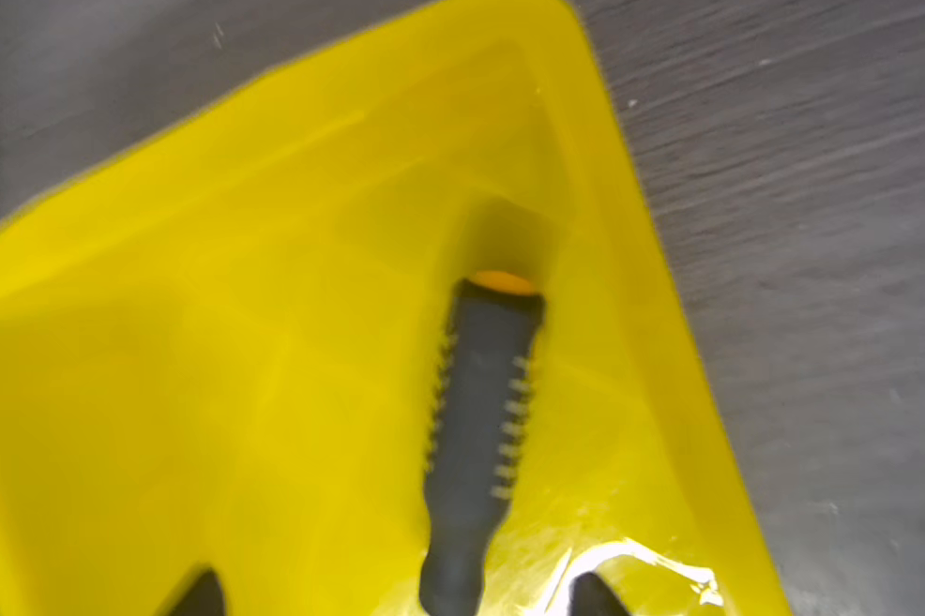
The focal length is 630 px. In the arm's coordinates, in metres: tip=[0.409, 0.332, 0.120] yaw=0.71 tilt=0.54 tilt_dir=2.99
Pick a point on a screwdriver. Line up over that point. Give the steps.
Screwdriver: pixel (482, 435)
Spot straight below the gripper: (495, 446)
Error right in the picture ≈ -0.003 m
Error up in the picture ≈ 0.003 m
Picture right, in the arm's axes = (cos(yaw), sin(yaw)) = (cos(0.71), sin(0.71)) = (0.758, 0.652)
Picture up, in the arm's axes = (-sin(yaw), cos(yaw)) = (-0.652, 0.758)
Move = error right × picture right + error up × picture up = -0.003 × (0.758, 0.652) + 0.003 × (-0.652, 0.758) = (-0.004, 0.000) m
Target = tip + move = (0.409, 0.332) + (-0.004, 0.000) = (0.405, 0.332) m
Length of the move = √((-0.004)² + 0.000²) = 0.004 m
Already lined up (within 0.02 m)? 0.004 < 0.02, so yes
